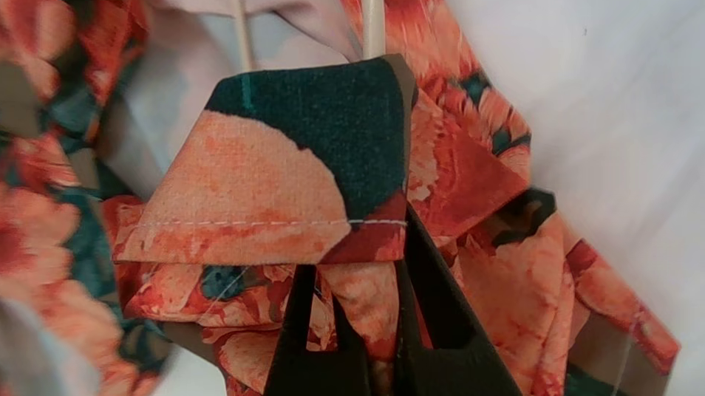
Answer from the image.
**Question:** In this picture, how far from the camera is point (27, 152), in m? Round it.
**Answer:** About 0.28 meters from the camera.

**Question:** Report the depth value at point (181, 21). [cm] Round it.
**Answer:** Estimated at 23 centimeters.

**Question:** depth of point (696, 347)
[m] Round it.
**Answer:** Close to 0.19 meters.

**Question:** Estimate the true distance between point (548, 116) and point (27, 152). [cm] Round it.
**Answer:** They're about 30 centimeters apart.

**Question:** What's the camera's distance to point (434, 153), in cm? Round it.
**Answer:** The depth is 17 centimeters.

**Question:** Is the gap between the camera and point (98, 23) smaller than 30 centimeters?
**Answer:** yes

